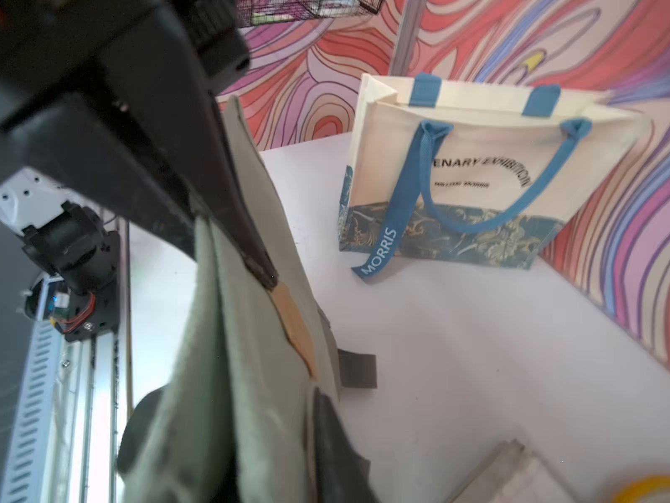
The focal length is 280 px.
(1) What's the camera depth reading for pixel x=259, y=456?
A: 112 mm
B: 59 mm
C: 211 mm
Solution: B
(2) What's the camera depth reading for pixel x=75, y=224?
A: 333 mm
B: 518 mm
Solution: A
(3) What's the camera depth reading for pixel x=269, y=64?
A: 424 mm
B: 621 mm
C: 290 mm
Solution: B
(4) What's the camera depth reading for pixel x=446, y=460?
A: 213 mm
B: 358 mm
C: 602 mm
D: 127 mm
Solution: B
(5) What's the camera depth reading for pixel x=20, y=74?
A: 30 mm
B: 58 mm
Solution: B
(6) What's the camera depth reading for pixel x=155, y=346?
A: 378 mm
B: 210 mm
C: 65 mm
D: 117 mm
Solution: A
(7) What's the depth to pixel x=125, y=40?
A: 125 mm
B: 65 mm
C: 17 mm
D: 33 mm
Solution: B
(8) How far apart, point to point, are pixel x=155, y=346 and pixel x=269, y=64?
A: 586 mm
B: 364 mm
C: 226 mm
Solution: A
